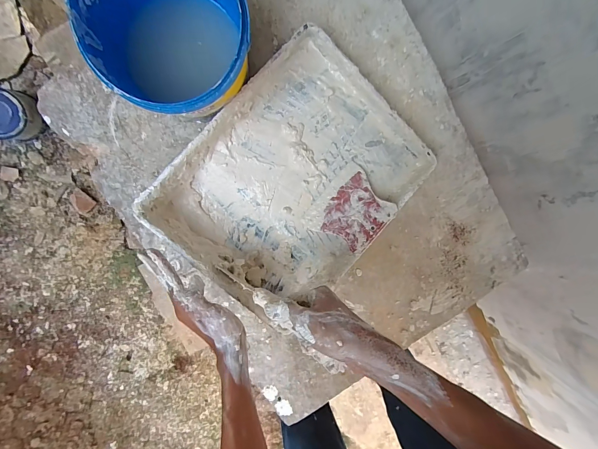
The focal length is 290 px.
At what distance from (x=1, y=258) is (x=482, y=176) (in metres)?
1.527

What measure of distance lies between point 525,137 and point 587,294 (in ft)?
1.103

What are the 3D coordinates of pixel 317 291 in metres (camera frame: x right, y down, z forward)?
(0.020, 0.074, 0.326)

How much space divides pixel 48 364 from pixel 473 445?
1474 millimetres

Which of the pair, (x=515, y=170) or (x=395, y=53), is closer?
(x=395, y=53)

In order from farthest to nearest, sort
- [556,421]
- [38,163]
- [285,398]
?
1. [38,163]
2. [556,421]
3. [285,398]

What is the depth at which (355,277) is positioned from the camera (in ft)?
1.697

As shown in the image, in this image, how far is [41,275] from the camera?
3.588ft

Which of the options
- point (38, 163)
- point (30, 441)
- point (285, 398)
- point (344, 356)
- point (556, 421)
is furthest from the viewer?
point (30, 441)

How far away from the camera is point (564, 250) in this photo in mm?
560

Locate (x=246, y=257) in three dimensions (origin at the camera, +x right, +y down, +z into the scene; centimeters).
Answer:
(-8.5, 5.4, 47.8)

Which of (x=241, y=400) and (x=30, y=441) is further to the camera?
(x=30, y=441)

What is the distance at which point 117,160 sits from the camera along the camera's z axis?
452 mm

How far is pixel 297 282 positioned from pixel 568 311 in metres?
0.600

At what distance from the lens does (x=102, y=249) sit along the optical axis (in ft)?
3.636

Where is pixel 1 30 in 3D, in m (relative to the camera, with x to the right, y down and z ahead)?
(-0.982, -0.639, 0.972)

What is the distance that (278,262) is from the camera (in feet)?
1.582

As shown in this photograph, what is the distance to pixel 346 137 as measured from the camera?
0.459 metres

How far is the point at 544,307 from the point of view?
2.265 ft

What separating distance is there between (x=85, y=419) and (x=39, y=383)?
0.229m

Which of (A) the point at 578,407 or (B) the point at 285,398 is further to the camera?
(A) the point at 578,407

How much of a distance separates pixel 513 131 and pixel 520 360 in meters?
0.800

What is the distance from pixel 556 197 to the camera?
0.511 metres
